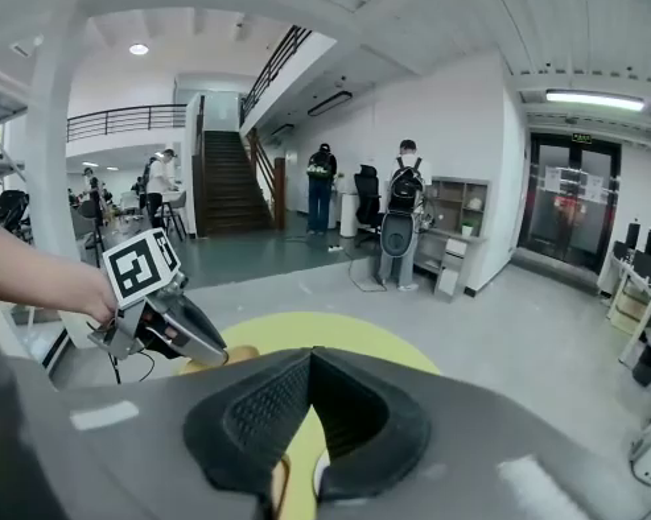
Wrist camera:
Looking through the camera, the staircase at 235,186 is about 3.8 m away.
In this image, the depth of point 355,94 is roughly 2.8 m.
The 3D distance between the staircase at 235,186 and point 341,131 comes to 2.4 m.
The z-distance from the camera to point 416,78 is 2.0 m.
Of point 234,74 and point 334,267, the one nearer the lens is point 334,267.
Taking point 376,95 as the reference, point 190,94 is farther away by 1.9 m.
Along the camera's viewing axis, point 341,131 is 3.3 m out.
